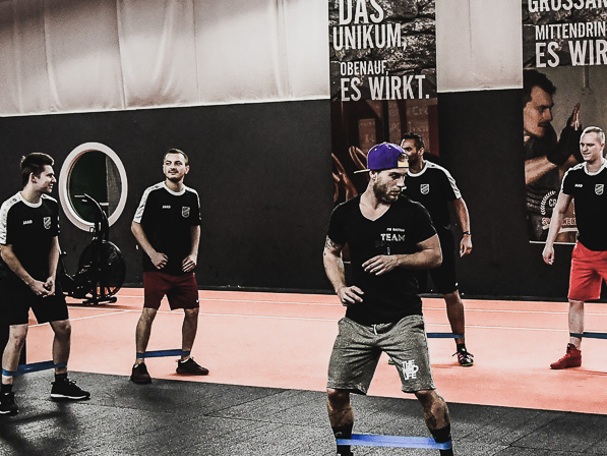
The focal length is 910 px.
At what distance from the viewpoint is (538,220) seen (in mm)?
10964

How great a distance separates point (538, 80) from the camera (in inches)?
425

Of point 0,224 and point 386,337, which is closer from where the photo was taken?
point 386,337

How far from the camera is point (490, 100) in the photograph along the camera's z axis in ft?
37.7

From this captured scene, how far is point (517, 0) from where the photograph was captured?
36.8 ft

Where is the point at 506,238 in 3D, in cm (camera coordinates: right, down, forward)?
(261, 14, 1148)

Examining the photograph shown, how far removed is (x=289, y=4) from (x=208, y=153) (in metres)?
2.57

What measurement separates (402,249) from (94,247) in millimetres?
9003

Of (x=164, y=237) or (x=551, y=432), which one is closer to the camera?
(x=551, y=432)

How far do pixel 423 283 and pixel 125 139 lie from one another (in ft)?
19.7

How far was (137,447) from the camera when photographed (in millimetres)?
5292

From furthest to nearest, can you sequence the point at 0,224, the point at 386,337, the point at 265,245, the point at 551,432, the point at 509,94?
the point at 265,245 → the point at 509,94 → the point at 0,224 → the point at 551,432 → the point at 386,337

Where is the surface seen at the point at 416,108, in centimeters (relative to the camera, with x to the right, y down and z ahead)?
(147, -155, 1163)

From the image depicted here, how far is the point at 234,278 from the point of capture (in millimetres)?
13788

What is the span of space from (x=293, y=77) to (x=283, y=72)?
188 mm

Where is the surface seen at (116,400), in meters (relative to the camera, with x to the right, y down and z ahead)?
(-1.31, 1.21, 6.56)

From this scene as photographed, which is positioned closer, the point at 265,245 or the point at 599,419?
the point at 599,419

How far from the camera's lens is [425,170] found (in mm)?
7484

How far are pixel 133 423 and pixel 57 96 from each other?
10.7 meters

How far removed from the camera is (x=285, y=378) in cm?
723

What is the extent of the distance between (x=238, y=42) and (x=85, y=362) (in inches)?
262

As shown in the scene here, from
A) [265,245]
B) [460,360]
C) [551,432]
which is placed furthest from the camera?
[265,245]

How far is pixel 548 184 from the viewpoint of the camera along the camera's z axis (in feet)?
35.4
